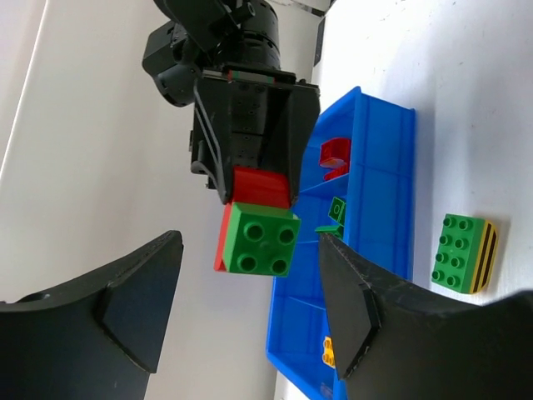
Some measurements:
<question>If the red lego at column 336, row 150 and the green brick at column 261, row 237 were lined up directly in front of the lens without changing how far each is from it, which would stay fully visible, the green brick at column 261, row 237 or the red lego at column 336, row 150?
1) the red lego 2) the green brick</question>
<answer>2) the green brick</answer>
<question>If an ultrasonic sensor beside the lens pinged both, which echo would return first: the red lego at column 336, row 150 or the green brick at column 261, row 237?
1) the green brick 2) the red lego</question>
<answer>1) the green brick</answer>
